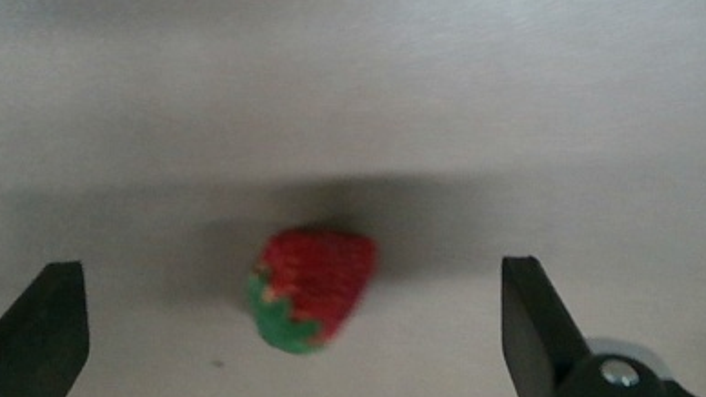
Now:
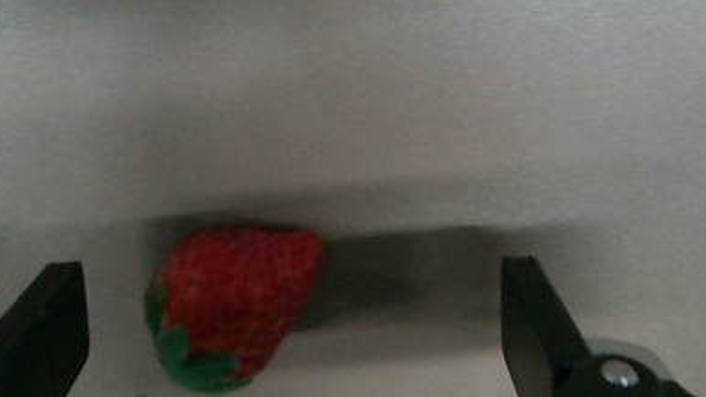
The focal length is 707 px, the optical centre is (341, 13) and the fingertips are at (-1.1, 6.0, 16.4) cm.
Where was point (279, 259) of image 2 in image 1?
[350, 255]
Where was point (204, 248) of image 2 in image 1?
[297, 242]
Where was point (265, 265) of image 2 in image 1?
[341, 258]
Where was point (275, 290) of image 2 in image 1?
[350, 277]
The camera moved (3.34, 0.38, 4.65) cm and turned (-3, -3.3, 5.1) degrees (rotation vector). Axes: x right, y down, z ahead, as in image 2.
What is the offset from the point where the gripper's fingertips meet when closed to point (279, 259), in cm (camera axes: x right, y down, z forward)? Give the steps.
Same point in image 1: (350, 255)
Lens distortion: small
Corrected for the turn = (350, 255) rotated by (3, 3.3, -5.1) degrees = (410, 212)
Disparity in x = 410 - 279 = 131 px
Pixels from centre = 410 - 341 = 69 px
Depth = (focal length × move right - pixels from centre × move ahead) / disparity = (707 × 3.34 - 69 × 4.65) / 131 = (2361.38 - 320.85) / 131 = 2040.53 / 131 = 15.6 cm
Right of the camera = (x - centre x) × depth / focal length = (279 - 341) × 15.6 / 707 = -1.4 cm
Down from the camera = (y - centre y) × depth / focal length = (259 - 13) × 15.6 / 707 = 5.4 cm
From the fingertips = (right, down, depth) - fingertips = (-1.4, 5.4, 15.6) - (-1.1, 6.0, 16.4) = (-0.3, -0.6, -0.8) cm
Would closing now pinch that exact spot? yes
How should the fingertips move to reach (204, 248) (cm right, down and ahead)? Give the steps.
Same point in image 1: (297, 242)
Lens distortion: small
Corrected for the turn = (297, 242) rotated by (3, 3.3, -5.1) degrees = (357, 203)
Disparity in x = 357 - 204 = 153 px
Pixels from centre = 357 - 341 = 16 px
Depth = (focal length × move right - pixels from centre × move ahead) / disparity = (707 × 3.34 - 16 × 4.65) / 153 = (2361.38 - 74.4) / 153 = 2286.98 / 153 = 14.9 cm
Right of the camera = (x - centre x) × depth / focal length = (204 - 341) × 14.9 / 707 = -2.9 cm
Down from the camera = (y - centre y) × depth / focal length = (248 - 13) × 14.9 / 707 = 5.0 cm
From the fingertips = (right, down, depth) - fingertips = (-2.9, 5.0, 14.9) - (-1.1, 6.0, 16.4) = (-1.8, -1.0, -1.5) cm
Would closing now pinch that exact spot? maybe
